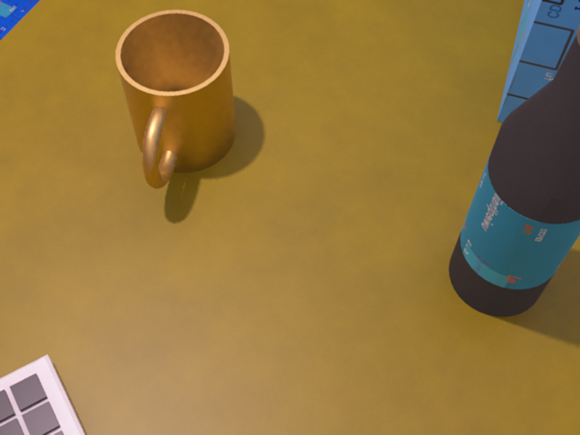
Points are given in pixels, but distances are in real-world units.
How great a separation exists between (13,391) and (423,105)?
335 mm

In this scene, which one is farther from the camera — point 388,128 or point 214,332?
point 388,128

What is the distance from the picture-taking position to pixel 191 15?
0.517 metres

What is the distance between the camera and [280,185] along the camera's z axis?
1.804ft

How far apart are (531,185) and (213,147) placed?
23.0 centimetres

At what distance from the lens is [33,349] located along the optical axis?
1.605 feet

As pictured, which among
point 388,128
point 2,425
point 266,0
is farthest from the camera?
point 266,0

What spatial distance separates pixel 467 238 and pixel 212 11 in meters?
0.288

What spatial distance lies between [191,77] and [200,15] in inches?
2.47

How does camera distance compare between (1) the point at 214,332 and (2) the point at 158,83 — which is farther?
(2) the point at 158,83

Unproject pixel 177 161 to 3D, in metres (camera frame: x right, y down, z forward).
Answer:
(-0.075, -0.038, 0.543)

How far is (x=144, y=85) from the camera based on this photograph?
556mm

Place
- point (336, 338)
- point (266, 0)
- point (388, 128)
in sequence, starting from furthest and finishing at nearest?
point (266, 0) > point (388, 128) > point (336, 338)

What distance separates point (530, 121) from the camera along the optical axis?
376 millimetres

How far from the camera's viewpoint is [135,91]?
1.611 feet

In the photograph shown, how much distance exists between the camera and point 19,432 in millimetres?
447

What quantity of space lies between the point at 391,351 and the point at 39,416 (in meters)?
0.206

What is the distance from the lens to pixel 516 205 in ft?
1.320

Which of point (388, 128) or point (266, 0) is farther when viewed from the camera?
point (266, 0)

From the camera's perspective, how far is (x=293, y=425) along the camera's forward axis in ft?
1.532

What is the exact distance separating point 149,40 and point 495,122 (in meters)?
0.247

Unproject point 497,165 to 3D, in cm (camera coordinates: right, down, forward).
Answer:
(10.3, -2.6, 40.2)

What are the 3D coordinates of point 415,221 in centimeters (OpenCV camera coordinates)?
(8.3, 0.3, 53.6)
